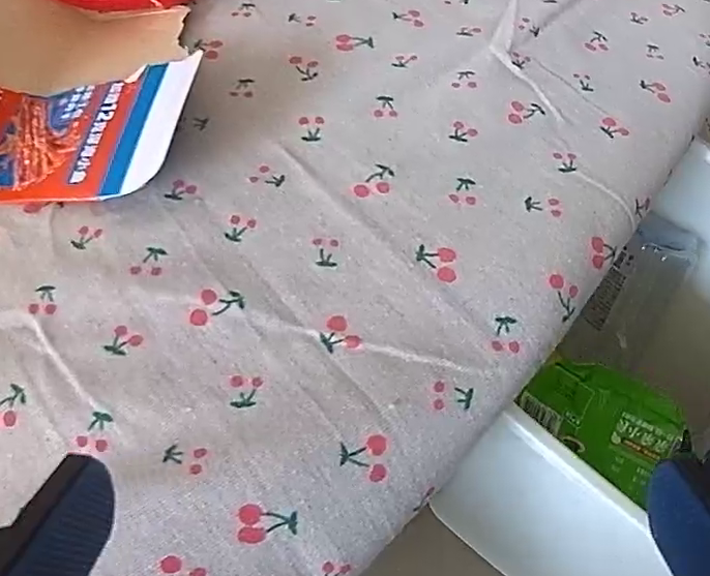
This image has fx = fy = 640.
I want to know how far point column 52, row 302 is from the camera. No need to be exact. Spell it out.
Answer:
twenty centimetres
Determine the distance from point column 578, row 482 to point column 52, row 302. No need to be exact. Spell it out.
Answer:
twenty centimetres
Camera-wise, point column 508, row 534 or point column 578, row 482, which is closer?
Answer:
point column 578, row 482
